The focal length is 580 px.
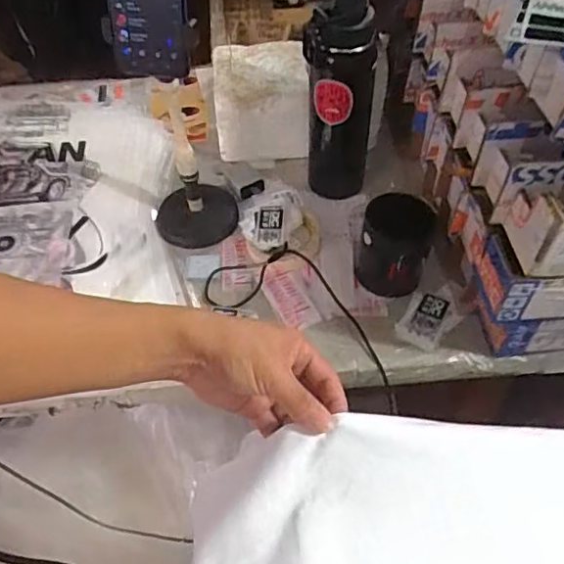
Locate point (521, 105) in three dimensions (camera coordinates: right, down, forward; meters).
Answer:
(0.238, -0.175, 0.565)

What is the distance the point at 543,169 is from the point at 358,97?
0.303 meters

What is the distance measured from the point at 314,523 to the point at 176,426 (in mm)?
534

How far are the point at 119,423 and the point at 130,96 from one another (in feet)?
1.824

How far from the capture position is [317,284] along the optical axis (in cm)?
71.1

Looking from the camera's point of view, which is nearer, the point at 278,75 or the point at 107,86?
the point at 278,75

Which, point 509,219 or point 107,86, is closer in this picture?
point 509,219

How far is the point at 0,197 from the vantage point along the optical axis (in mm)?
793

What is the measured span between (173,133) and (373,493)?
676mm

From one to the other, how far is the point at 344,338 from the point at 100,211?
0.374 metres

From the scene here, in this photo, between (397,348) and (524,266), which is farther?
(397,348)

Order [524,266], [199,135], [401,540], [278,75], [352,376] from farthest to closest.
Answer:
[199,135]
[278,75]
[352,376]
[524,266]
[401,540]

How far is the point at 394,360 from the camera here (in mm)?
648

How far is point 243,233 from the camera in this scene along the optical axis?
29.55 inches

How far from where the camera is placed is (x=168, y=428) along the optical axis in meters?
0.892

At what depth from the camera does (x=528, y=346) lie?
621mm

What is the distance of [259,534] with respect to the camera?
41.1cm

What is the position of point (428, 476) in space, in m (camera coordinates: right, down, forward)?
(0.104, 0.138, 0.416)

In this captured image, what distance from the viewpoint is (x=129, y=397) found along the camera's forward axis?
636 mm

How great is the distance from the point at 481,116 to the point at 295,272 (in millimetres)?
282

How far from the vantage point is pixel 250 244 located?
0.738 meters

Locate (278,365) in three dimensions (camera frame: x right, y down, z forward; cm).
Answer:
(-0.2, 6.0, 41.7)

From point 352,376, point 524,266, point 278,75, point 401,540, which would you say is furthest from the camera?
point 278,75
